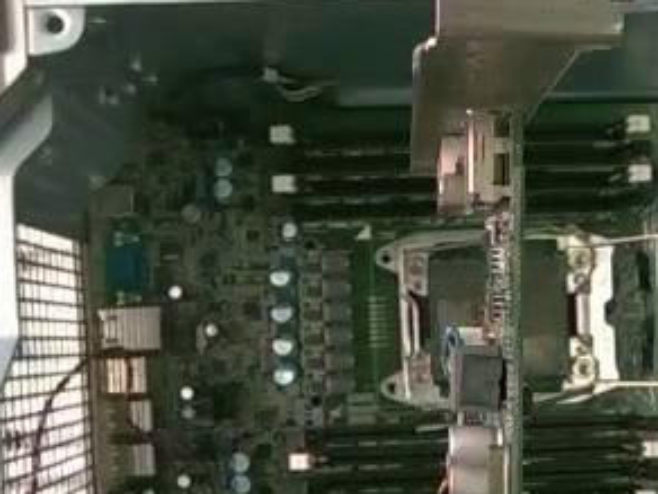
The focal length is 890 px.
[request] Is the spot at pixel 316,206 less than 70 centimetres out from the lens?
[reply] yes
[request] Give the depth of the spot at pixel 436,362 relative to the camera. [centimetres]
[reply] 37.3
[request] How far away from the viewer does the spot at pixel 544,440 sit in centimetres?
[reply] 36.6
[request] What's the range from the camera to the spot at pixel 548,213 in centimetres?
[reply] 37.7
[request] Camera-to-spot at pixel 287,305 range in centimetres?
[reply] 37.7
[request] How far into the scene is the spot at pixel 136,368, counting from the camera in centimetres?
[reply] 35.8
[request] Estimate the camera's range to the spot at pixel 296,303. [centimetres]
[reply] 38.3
